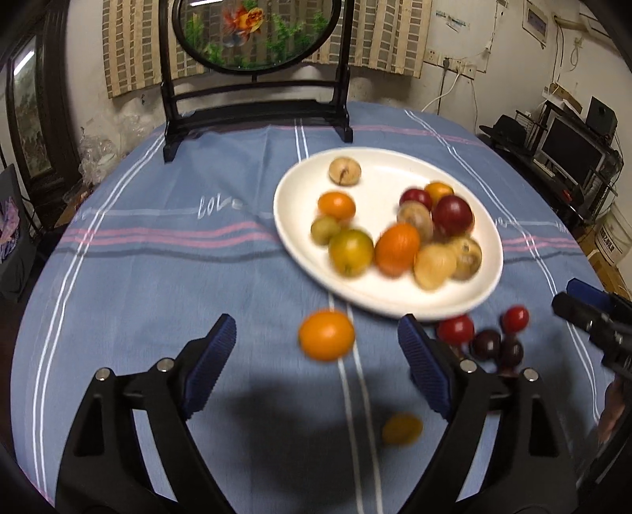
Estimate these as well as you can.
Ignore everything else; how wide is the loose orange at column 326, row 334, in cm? 3.8 cm
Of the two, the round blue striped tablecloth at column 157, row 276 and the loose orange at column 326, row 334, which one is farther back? the round blue striped tablecloth
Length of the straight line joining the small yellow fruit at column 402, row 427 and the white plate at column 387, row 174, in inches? 11.8 in
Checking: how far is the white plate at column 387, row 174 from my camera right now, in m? 0.316 m
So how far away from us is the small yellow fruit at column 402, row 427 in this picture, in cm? 11.5 cm
